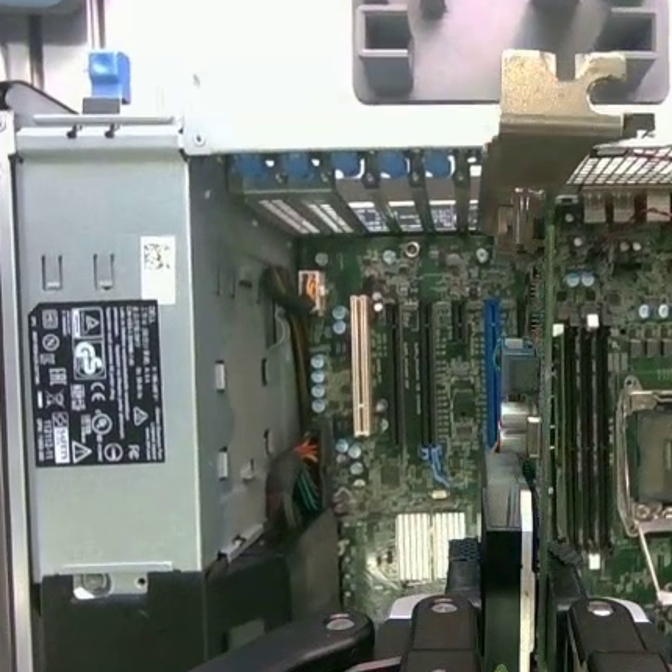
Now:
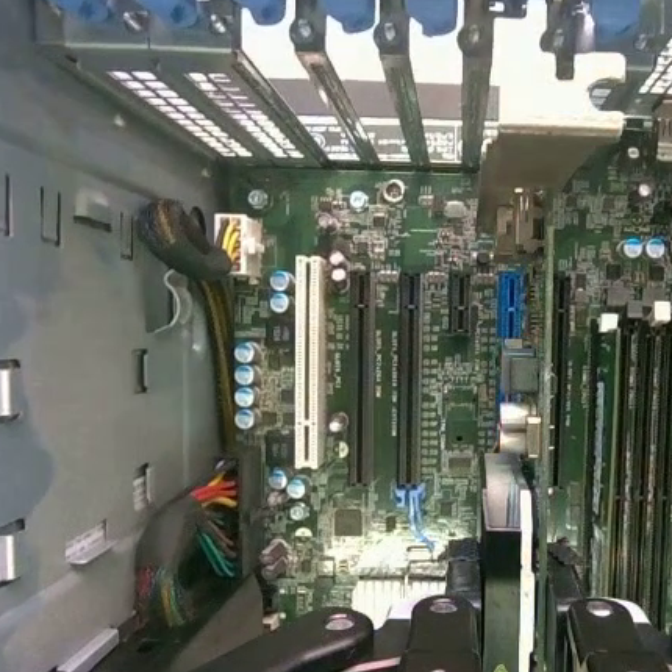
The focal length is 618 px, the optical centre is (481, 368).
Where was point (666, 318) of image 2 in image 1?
[596, 325]
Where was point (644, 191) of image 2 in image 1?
[578, 242]
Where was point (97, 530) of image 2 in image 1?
[249, 464]
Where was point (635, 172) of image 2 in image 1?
[572, 229]
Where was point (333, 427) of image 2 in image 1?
[378, 408]
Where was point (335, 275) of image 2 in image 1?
[376, 307]
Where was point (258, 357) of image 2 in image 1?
[326, 364]
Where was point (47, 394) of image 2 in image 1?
[232, 380]
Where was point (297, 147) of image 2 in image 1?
[350, 225]
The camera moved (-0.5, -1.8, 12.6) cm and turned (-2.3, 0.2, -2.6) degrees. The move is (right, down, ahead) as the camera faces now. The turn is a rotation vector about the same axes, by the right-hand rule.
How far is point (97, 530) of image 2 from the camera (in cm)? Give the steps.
Same point in image 1: (249, 464)
Lens distortion: small
With the camera's turn undone = (249, 464) rotated by (2.3, -0.2, 2.6) degrees = (244, 428)
Disparity in x = 244 - 97 = 147 px
Pixels from centre = 244 - 481 = -237 px
Depth = (focal length × move right - pixels from centre × move ahead) / disparity = (618 × (-0.5) - (-237) × 12.6) / 147 = (-309 - (-2986.2)) / 147 = 2677.2 / 147 = 18.2 cm
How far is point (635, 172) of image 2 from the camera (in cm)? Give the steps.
Same point in image 1: (572, 229)
Lens distortion: small
With the camera's turn undone = (572, 229) rotated by (2.3, -0.2, 2.6) degrees = (578, 207)
Disparity in x = 578 - 635 = -57 px
Pixels from centre = 578 - 481 = 97 px
Depth = (focal length × move right - pixels from centre × move ahead) / disparity = (618 × (-0.5) - 97 × 12.6) / (-57) = (-309 - 1222.2) / (-57) = -1531.2 / (-57) = 26.9 cm
